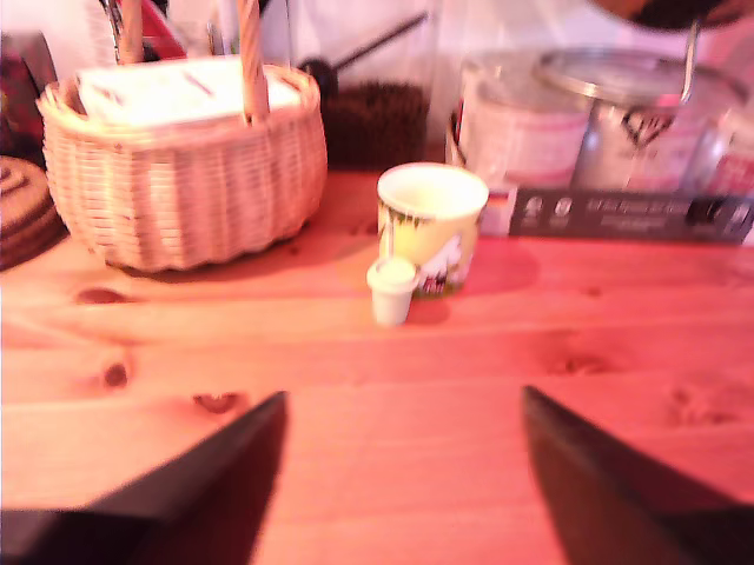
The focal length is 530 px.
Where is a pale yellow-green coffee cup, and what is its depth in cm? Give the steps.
Location: (432, 203)
Opposite edges: (433, 164), (433, 294)
Size in pixels = 294 - 164 = 130 px
True size ≈ 10.6 cm
Distance = focal length · true size / size in pixels = 530 · 10.6 / 130 = 43.2 cm
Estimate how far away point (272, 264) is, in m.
0.444
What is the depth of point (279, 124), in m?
0.393
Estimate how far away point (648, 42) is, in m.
0.633
